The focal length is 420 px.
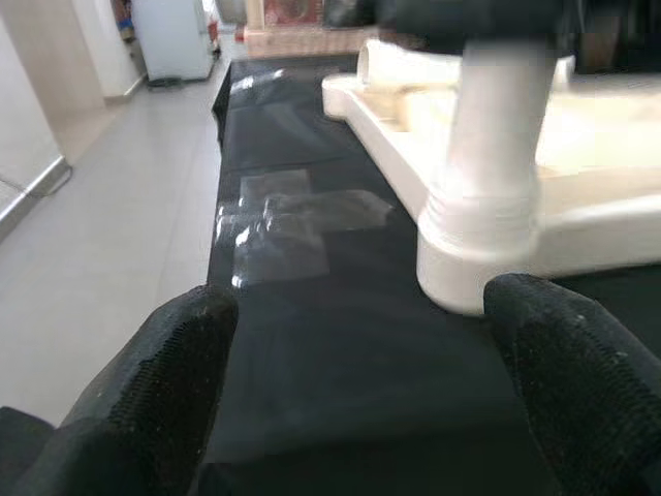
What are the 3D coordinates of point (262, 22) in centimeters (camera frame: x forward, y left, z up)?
(120.3, 20.6, 66.4)

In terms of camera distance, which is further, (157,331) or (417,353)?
(417,353)

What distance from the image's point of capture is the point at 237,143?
0.442 meters

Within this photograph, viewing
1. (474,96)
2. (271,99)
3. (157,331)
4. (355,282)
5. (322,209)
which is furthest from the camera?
(271,99)

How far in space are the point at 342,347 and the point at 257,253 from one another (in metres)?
0.099

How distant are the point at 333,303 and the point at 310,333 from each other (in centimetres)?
2.5

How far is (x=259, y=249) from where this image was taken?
0.915ft

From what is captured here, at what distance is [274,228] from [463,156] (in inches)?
5.97

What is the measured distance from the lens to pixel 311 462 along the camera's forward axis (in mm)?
181

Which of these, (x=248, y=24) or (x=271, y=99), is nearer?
(x=271, y=99)

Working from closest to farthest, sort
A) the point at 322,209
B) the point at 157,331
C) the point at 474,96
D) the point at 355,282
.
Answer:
the point at 157,331, the point at 474,96, the point at 355,282, the point at 322,209

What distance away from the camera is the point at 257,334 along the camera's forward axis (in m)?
0.215

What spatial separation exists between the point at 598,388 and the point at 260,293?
19.7 cm

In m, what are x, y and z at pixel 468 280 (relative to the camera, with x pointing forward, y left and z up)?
(0.211, -0.068, -0.015)

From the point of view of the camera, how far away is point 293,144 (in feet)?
1.419

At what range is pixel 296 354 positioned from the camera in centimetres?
20.2

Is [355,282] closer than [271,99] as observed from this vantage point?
Yes

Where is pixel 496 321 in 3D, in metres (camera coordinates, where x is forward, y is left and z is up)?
(0.094, -0.037, -0.016)

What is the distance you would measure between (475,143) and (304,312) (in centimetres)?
12.1

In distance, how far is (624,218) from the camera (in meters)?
0.226

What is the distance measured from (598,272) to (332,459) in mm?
181

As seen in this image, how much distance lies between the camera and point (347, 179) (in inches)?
14.22

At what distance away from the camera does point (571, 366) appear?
69 millimetres
